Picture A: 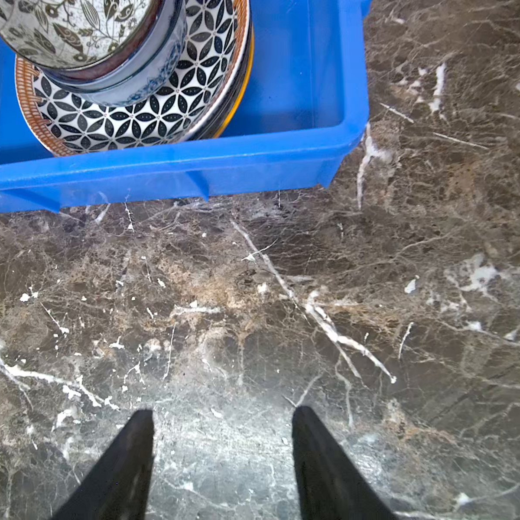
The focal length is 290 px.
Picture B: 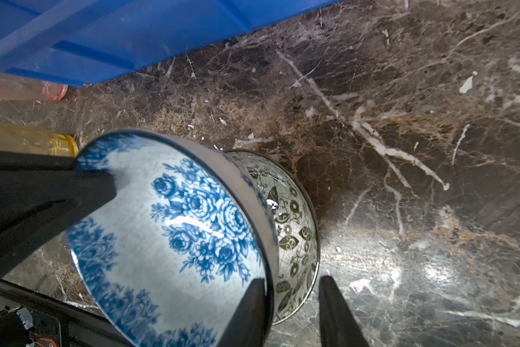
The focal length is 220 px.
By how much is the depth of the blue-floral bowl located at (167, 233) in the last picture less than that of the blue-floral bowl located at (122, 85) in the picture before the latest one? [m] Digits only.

0.052

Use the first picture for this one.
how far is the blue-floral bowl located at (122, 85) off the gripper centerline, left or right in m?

0.064 to the left

